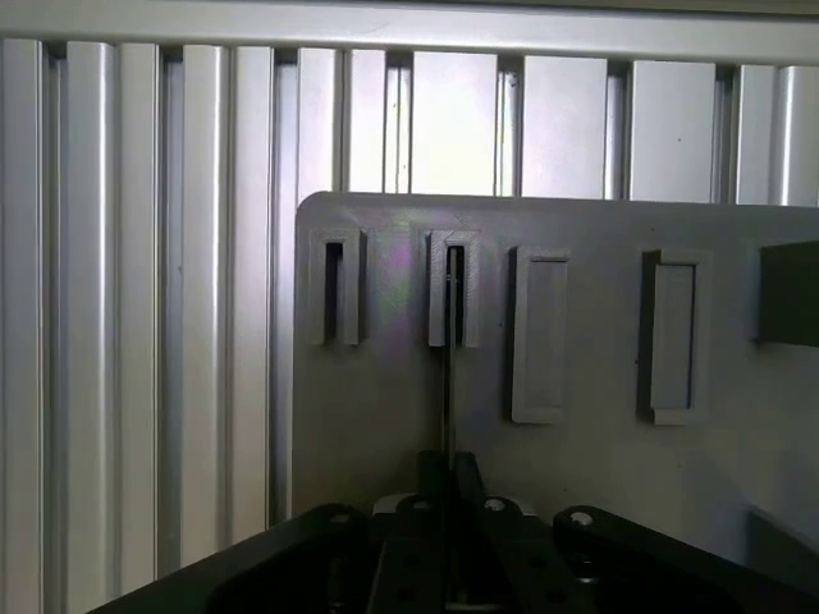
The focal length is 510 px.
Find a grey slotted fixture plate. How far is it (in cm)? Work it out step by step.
Location: (686, 480)
Endpoints: (551, 512), (562, 200)
Size in the image = sqrt((562 - 551)^2 + (512 - 200)^2) = 312 px
Actual size: about 10.8 cm
Distance = focal length * actual size / size in the image = 510 * 10.8 / 312 = 17.7 cm
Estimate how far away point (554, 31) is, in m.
0.179
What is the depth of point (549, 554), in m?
0.086
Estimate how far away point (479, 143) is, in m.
0.179
